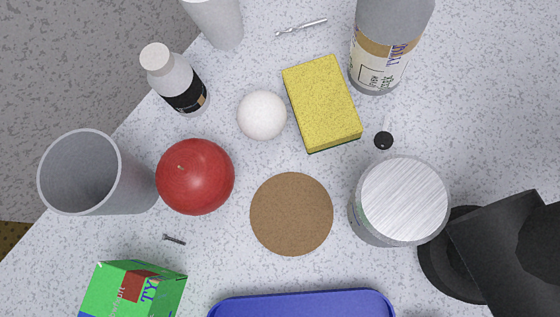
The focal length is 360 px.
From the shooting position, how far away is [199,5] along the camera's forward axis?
0.360m

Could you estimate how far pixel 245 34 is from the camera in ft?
1.516

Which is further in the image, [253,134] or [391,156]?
[253,134]

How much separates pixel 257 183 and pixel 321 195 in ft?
0.243

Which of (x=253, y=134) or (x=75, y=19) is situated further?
(x=75, y=19)

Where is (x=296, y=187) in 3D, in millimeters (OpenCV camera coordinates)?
(19, 32, 402)

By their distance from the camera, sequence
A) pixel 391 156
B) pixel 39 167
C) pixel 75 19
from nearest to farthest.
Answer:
pixel 391 156 → pixel 39 167 → pixel 75 19

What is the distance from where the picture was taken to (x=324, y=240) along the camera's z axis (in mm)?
389

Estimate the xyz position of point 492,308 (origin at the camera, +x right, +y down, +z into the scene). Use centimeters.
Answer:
(15.5, 11.0, 26.3)

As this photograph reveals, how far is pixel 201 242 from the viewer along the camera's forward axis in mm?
403

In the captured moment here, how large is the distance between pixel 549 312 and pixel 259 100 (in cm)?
29.1

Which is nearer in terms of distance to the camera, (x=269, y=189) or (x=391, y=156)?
(x=391, y=156)

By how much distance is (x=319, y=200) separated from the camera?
0.396 metres

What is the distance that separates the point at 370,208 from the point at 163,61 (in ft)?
0.764

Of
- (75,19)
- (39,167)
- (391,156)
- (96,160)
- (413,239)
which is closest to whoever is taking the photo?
(413,239)

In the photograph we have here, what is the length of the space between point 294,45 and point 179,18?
592 millimetres

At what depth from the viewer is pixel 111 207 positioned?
33.2 centimetres

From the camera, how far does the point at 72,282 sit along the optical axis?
408 millimetres

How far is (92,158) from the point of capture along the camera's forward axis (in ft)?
1.234

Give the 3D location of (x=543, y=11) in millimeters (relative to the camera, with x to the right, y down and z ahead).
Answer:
(311, -173, 425)

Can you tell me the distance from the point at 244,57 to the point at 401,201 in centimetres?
27.3

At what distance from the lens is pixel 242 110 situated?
15.00 inches

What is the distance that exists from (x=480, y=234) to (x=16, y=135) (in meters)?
0.846
